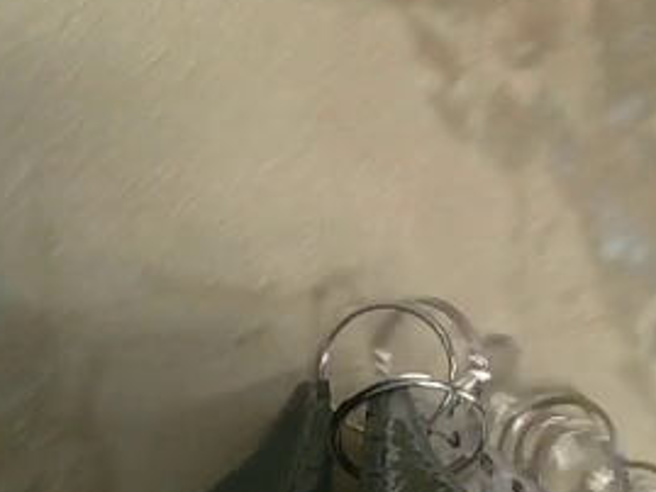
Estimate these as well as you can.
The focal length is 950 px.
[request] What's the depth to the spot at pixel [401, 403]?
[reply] Around 13.5 centimeters.
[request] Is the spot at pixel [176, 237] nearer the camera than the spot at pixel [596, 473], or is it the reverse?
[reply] The spot at pixel [176, 237] is closest.
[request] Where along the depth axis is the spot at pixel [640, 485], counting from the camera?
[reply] 21.4 centimeters from the camera.
